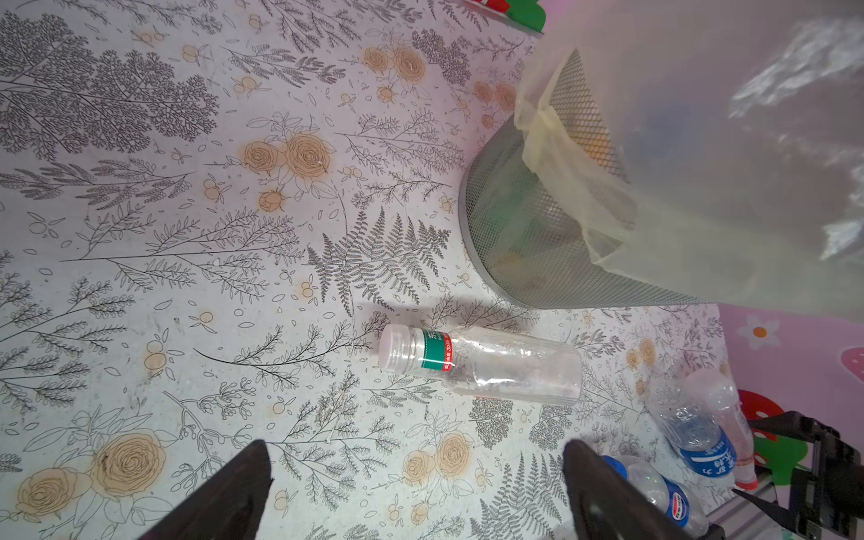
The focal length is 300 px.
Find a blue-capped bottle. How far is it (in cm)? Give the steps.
Pixel: (697, 437)
Edges: (670, 442), (708, 413)
Apparent span = sqrt((708 - 670)^2 + (442 - 413)^2) = 48 px
Physical span ≈ 6.0 cm
Depth = focal length * physical span / apparent span = 300 * 6.0 / 48 = 37.5 cm
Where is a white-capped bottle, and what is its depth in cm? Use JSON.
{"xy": [487, 362], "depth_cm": 26.4}
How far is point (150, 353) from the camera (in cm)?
22.1
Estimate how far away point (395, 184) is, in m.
0.32
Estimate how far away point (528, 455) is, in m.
0.34
